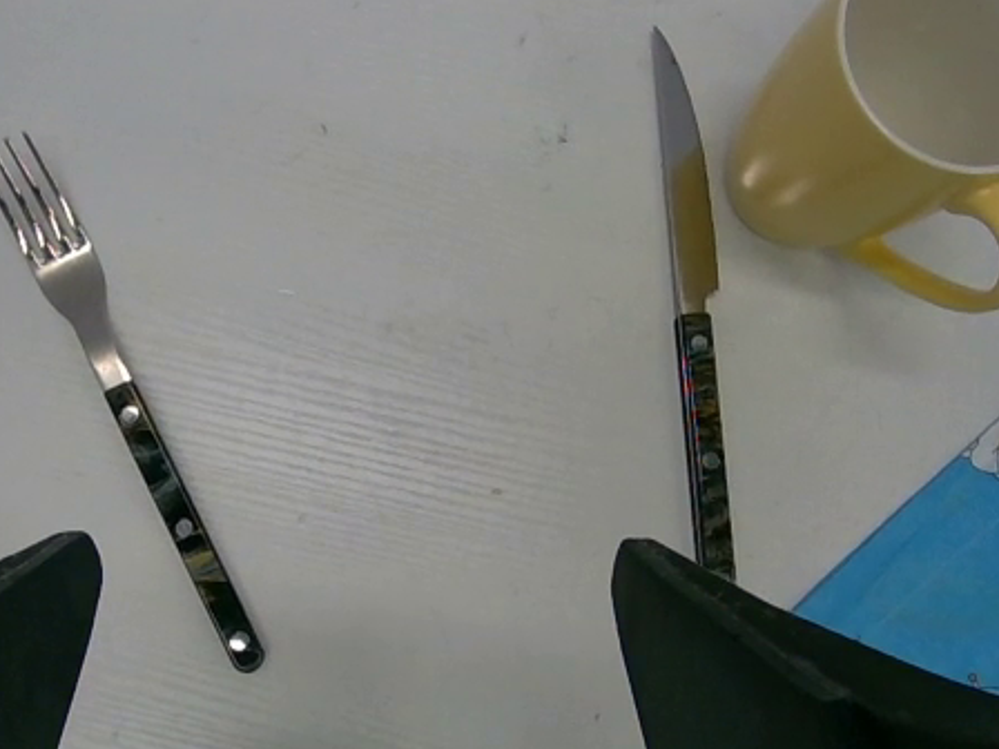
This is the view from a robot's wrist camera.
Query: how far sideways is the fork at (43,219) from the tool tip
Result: Left 12.8cm.
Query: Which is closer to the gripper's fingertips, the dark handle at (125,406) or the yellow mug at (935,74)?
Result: The dark handle.
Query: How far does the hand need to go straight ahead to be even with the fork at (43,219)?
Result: 19.9cm.
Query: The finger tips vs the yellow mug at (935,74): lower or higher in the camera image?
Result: Lower.
